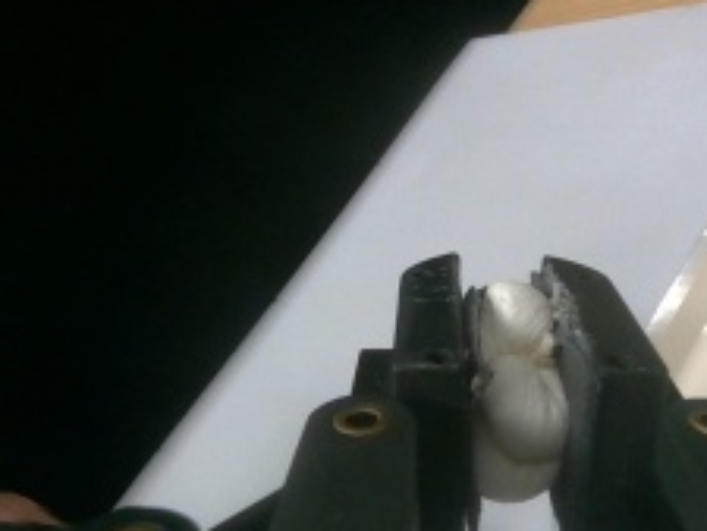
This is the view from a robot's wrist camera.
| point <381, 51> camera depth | 0.999 meters. |
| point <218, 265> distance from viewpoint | 0.975 meters. |
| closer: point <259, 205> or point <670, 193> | Point <670, 193>. |
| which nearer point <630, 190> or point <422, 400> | Point <422, 400>. |
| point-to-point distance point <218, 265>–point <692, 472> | 0.939 meters. |
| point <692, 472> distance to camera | 0.061 meters. |
